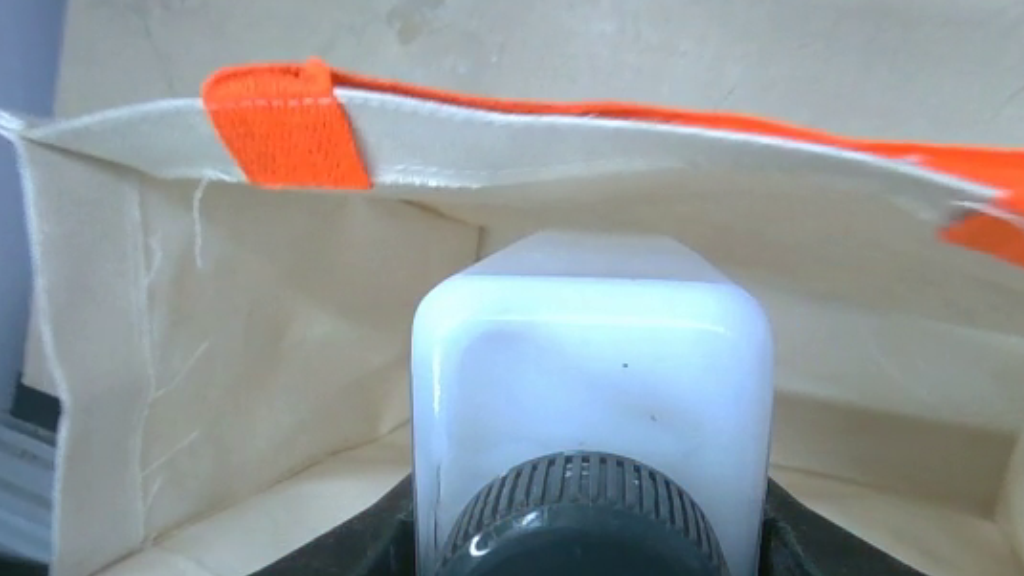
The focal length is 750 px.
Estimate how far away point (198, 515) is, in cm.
26.4
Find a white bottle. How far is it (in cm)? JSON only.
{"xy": [592, 372], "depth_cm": 9.4}
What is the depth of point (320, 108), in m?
0.173
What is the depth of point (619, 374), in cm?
9.4
